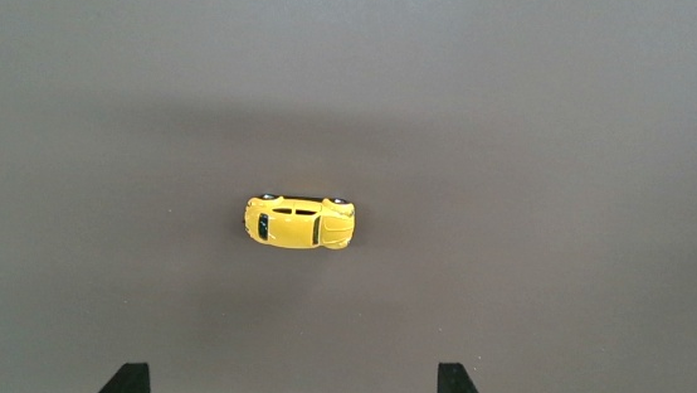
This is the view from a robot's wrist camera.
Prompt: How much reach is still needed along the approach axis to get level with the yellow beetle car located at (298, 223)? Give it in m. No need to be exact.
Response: 0.28 m

